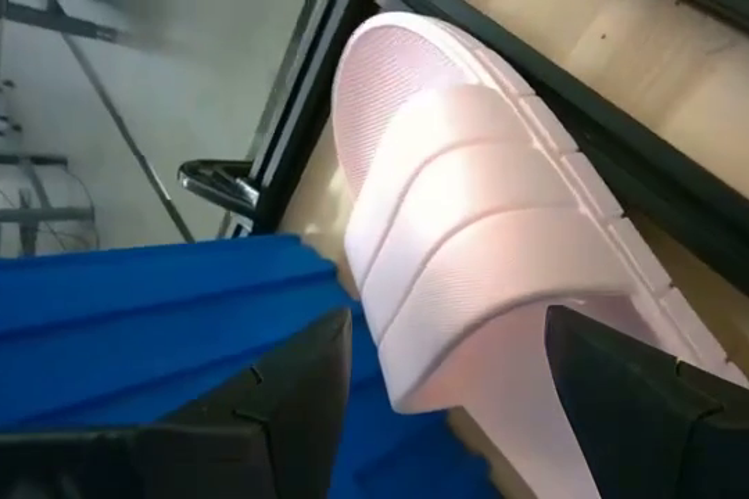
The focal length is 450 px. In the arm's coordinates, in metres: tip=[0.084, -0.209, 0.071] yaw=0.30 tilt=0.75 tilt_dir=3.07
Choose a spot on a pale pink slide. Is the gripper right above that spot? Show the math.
Pale pink slide: pixel (459, 264)
Spot straight below the gripper: (472, 319)
Error right in the picture: about -0.006 m
Error up in the picture: about 0.013 m
Picture right, in the arm's axes = (cos(yaw), sin(yaw)) = (cos(0.30), sin(0.30)) = (0.955, 0.296)
Picture up, in the arm's axes = (-sin(yaw), cos(yaw)) = (-0.296, 0.955)
Move = error right * picture right + error up * picture up = -0.006 * (0.955, 0.296) + 0.013 * (-0.296, 0.955) = (-0.010, 0.011) m
Goal = tip + move = (0.084, -0.209) + (-0.010, 0.011) = (0.074, -0.198) m
Length of the move = sqrt((-0.010)^2 + 0.011^2) = 0.015 m
Lined up (within 0.02 m)? 0.015 < 0.02, so yes
